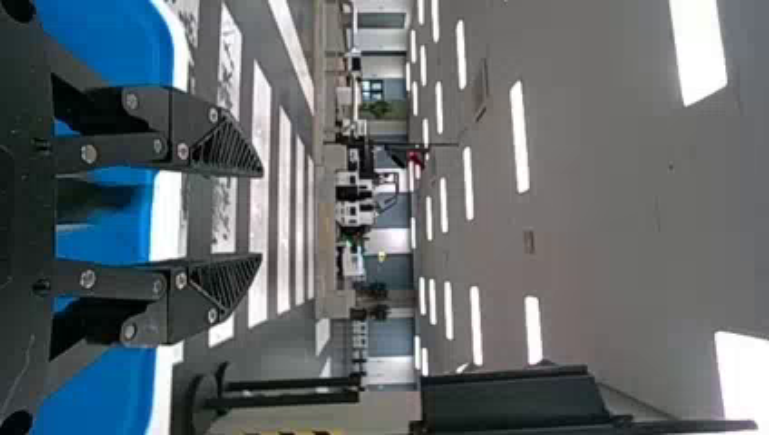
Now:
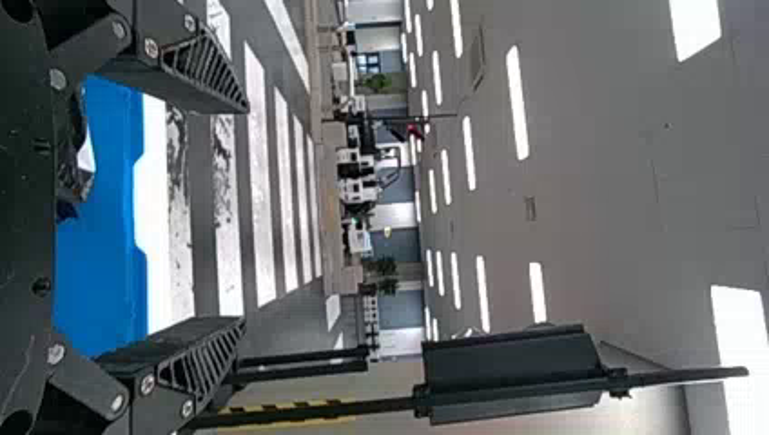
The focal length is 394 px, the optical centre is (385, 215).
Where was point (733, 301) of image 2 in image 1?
[740, 349]
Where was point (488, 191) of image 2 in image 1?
[487, 222]
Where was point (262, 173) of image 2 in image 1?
[261, 190]
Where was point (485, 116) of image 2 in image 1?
[486, 148]
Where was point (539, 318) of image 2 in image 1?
[534, 354]
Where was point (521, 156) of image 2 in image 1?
[521, 190]
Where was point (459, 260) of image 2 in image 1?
[453, 289]
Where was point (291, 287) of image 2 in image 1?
[282, 308]
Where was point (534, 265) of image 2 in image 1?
[530, 300]
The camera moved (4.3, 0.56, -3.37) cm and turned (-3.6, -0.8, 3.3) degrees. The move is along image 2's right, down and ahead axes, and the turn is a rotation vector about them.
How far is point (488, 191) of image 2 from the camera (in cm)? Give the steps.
Match in image 1: (487, 222)
Lens distortion: small
With the camera's turn undone = (487, 222) rotated by (3.6, 0.8, -3.3) degrees = (493, 191)
Shift in x = 493 - 488 = 5 px, too small to triangulate
Estimated depth ≈ 564.0 cm
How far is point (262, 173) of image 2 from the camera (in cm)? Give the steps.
Match in image 1: (261, 190)
Lens distortion: small
With the camera's turn undone = (261, 190) rotated by (3.6, 0.8, -3.3) degrees = (264, 172)
Shift in x = 264 - 262 = 2 px, too small to triangulate
Estimated depth ≈ 346.2 cm
